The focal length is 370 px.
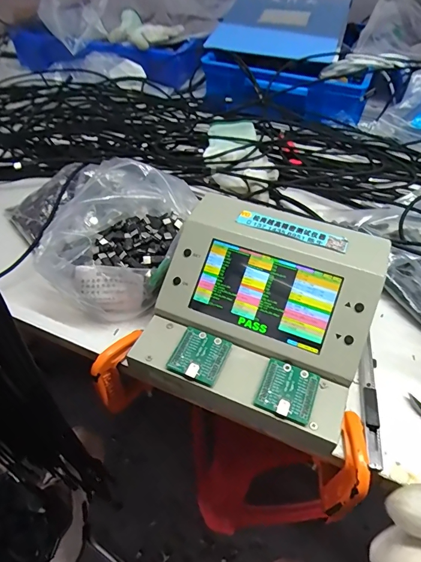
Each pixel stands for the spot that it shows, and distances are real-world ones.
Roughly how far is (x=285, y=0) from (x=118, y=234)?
0.710 metres

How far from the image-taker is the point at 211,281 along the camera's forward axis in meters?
0.316

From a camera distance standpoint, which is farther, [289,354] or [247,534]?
[247,534]

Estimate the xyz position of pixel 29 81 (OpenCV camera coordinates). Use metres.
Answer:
(-0.364, -0.400, 0.747)

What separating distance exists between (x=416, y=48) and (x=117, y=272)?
2.361 ft

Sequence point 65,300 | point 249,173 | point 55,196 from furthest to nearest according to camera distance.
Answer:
point 249,173
point 55,196
point 65,300

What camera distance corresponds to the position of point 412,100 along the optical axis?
0.542 m

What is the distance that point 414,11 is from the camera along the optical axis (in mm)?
729

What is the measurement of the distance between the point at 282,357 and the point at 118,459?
0.837 m

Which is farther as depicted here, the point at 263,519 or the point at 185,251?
the point at 263,519

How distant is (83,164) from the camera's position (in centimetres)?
42.1

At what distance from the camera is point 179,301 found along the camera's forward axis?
1.034 feet

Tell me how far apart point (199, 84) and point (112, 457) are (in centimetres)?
89.6

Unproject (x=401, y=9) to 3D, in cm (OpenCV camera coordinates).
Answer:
(36.9, -52.4, 72.0)

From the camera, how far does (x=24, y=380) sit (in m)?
0.608

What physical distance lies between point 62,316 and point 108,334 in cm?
5.4

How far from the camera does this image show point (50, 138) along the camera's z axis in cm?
57.3

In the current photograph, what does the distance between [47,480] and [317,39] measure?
2.981 ft

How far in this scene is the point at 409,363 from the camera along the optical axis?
0.325 m

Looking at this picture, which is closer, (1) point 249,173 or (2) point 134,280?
(2) point 134,280

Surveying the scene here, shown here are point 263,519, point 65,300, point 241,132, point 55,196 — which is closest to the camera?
point 65,300

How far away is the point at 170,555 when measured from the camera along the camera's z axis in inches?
33.38

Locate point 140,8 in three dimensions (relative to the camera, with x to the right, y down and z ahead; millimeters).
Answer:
(-172, -670, 915)
